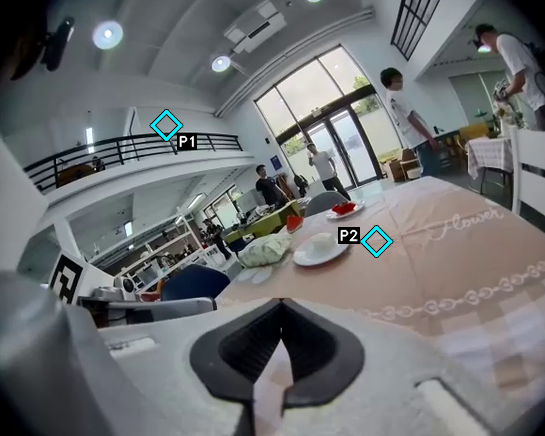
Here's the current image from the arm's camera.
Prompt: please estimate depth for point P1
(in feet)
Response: Roughly 9.7 feet.

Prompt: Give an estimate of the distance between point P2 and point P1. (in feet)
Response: Best guess: 15.7 feet.

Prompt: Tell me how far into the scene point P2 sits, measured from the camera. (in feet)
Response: I'd estimate 0.8 feet.

